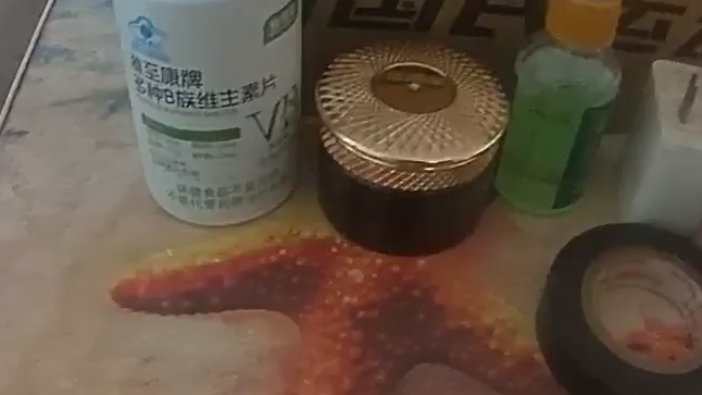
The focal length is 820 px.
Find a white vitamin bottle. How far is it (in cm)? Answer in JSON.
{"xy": [204, 42], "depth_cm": 19.6}
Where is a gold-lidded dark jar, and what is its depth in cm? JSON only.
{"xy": [411, 150], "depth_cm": 21.4}
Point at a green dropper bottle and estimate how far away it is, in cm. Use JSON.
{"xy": [567, 87], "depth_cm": 21.9}
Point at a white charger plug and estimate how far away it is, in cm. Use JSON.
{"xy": [679, 146], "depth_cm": 21.5}
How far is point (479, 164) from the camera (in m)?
0.219
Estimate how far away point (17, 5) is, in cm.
111.4
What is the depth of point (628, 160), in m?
0.250
